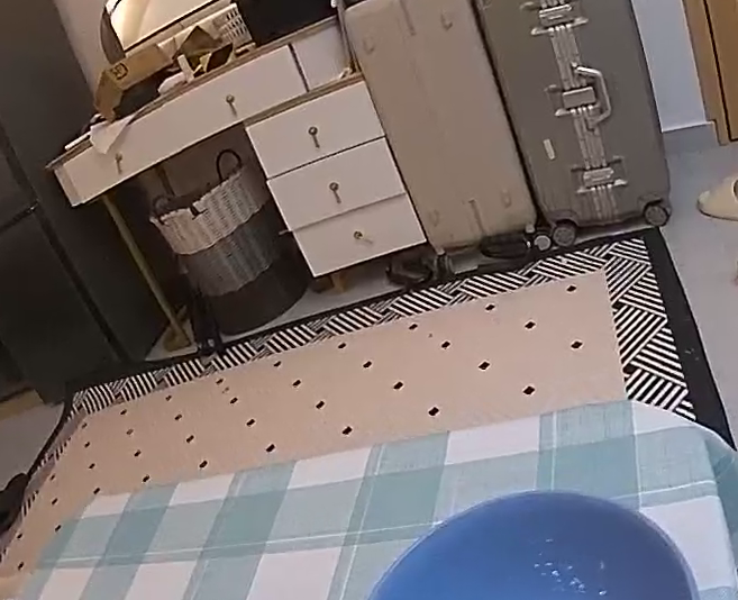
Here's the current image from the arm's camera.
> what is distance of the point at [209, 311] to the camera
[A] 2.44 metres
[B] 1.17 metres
A
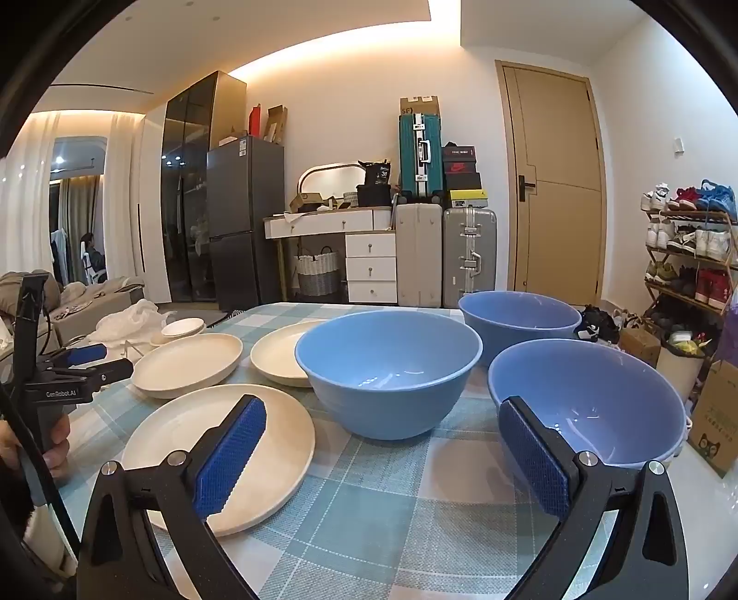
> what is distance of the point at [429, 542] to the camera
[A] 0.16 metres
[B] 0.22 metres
A
